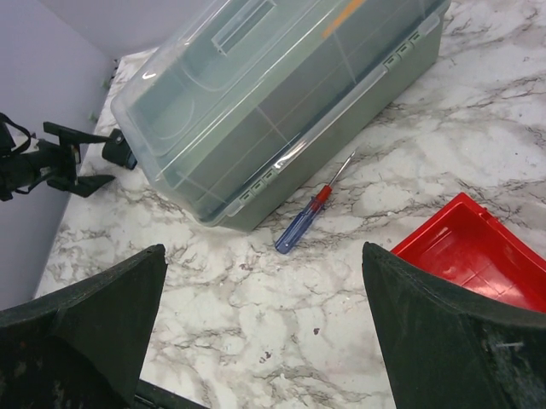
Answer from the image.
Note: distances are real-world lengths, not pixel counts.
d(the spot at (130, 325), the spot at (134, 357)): 12 mm
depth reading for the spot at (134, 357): 115 mm
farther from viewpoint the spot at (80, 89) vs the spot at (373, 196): the spot at (80, 89)
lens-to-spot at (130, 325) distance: 113 mm
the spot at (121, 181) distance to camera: 724 mm
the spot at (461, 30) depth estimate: 492 mm
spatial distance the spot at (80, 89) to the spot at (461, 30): 868 mm
